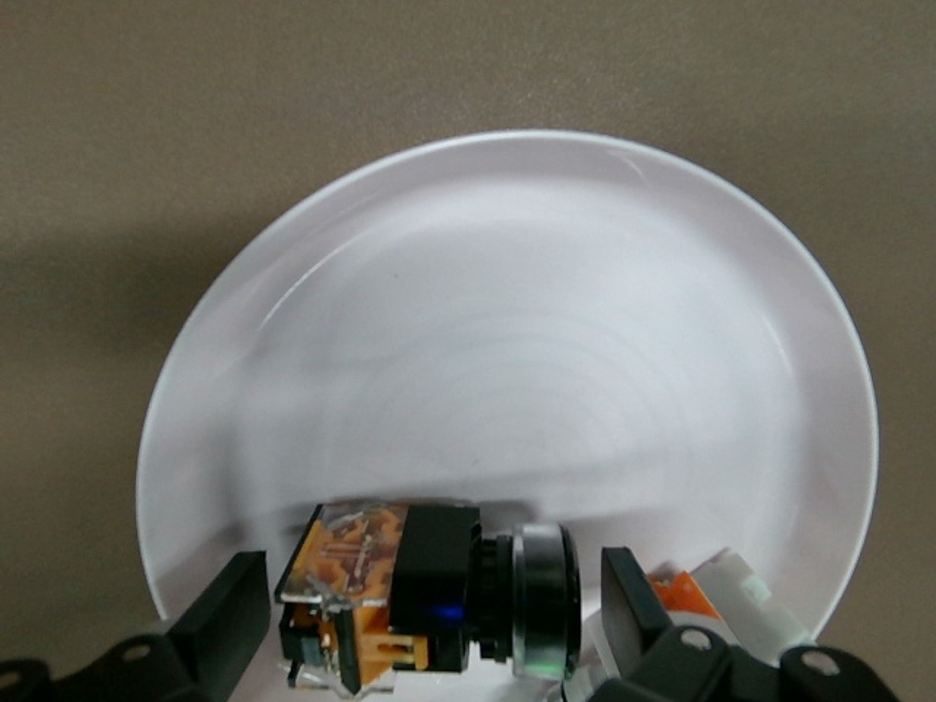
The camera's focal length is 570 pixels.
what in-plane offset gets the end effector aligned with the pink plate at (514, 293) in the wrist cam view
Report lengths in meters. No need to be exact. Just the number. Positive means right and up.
0.02, 0.08
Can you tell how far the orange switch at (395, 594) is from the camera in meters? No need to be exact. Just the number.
0.12
